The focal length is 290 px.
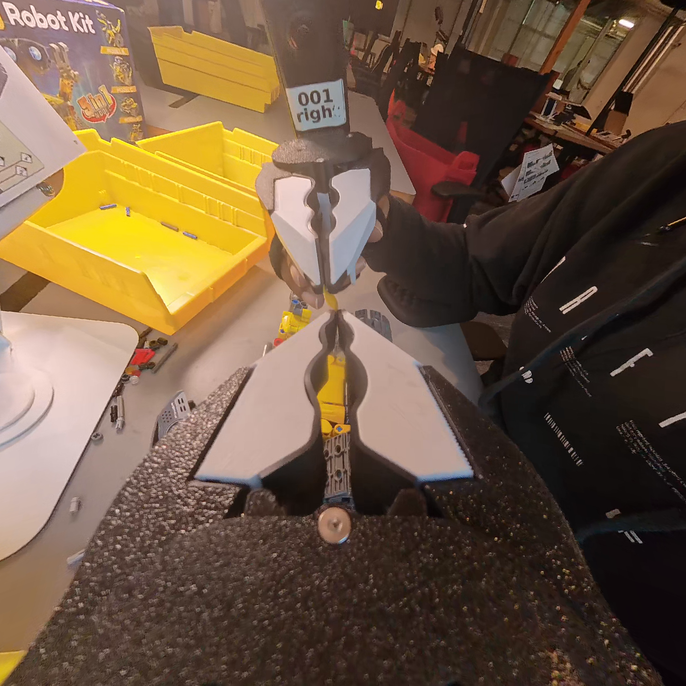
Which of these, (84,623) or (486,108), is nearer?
(84,623)

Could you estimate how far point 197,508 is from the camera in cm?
5.8

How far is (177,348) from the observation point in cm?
33.7

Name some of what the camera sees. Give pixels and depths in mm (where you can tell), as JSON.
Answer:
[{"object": "black tyre", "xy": [374, 321]}, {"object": "grey table", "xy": [222, 334], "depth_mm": 366}]

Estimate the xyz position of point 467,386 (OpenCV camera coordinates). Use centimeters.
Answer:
(17.7, 6.2, 41.0)

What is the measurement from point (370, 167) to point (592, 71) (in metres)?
7.054

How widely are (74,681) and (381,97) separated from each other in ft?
11.693

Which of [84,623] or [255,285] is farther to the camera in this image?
[255,285]

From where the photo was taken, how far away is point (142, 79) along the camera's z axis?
28.61 inches

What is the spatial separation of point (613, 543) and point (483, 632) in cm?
29.4

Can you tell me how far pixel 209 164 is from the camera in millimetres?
571

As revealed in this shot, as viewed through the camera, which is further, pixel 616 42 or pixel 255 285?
pixel 616 42

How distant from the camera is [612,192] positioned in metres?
0.284

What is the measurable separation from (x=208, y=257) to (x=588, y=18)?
24.533 ft

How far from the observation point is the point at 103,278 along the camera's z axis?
11.66 inches

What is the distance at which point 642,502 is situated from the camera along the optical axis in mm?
211

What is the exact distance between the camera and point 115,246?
416mm

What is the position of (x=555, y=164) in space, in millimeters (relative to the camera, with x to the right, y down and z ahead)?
(1970, -1661, 2673)
